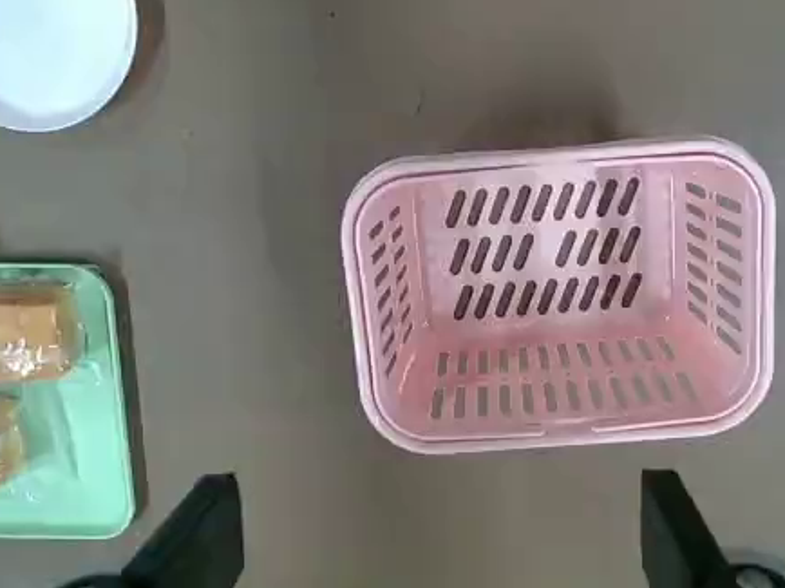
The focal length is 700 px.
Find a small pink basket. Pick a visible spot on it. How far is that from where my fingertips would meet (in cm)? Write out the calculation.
Where the fingertips would meet: pixel (446, 476), depth ≈ 15.6 cm
Small pink basket: pixel (548, 295), depth ≈ 61.2 cm
Ahead = object depth - fingertip depth = 61.2 - 15.6 = 45.6 cm
Right of the fingertips ≈ 6.4 cm
Down from the fingertips ≈ 0.2 cm
Total distance = √(ahead² + right² + down²) = √(45.6² + 6.4² + 0.2²) = 46.0 cm
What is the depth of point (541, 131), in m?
0.581
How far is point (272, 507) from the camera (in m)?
0.656
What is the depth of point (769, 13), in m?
0.559
